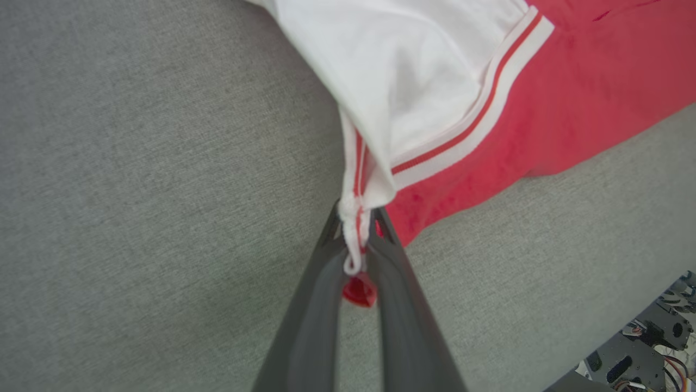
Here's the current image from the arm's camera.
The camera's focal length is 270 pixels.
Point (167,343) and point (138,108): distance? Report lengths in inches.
4.4 inches
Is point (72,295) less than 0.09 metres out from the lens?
Nope
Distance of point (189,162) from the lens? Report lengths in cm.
12.4 centimetres
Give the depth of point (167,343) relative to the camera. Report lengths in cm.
12.1 centimetres
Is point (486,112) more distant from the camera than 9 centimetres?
Yep
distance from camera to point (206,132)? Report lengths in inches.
4.9 inches
